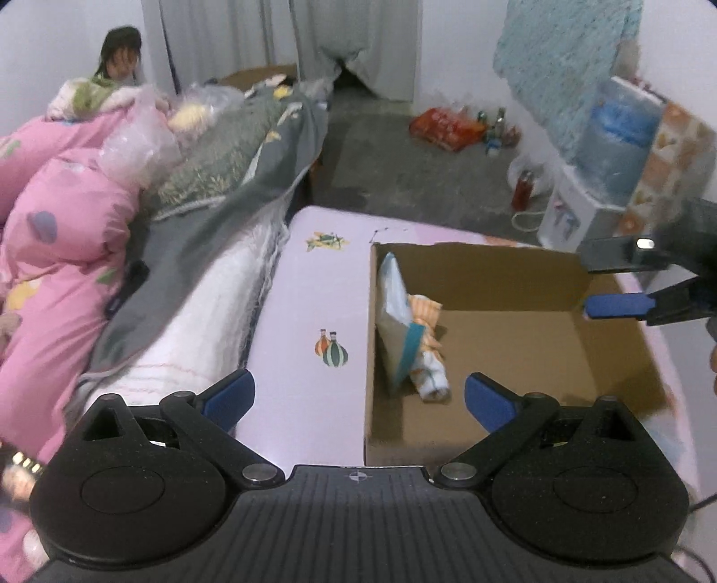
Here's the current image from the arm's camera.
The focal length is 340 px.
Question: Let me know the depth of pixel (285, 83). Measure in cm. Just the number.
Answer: 120.0

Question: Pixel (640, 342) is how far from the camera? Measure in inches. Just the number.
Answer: 10.6

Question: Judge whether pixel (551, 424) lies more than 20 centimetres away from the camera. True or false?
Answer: false

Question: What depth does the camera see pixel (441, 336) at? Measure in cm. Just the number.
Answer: 39.8

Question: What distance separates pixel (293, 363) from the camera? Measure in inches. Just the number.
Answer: 15.1

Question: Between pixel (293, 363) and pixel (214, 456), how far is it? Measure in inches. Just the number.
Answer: 12.8

